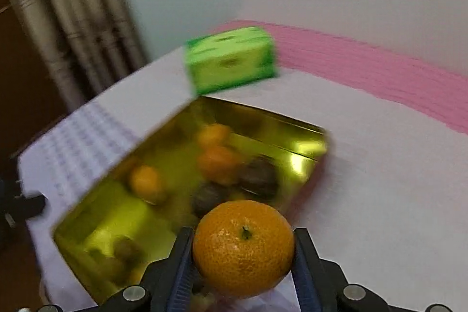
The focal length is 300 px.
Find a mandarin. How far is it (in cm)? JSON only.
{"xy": [243, 248], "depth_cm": 10.3}
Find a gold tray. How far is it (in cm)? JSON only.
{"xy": [308, 141], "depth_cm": 31.3}
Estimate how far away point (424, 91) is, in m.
0.384
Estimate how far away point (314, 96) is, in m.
0.422
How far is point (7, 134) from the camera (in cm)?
113.5
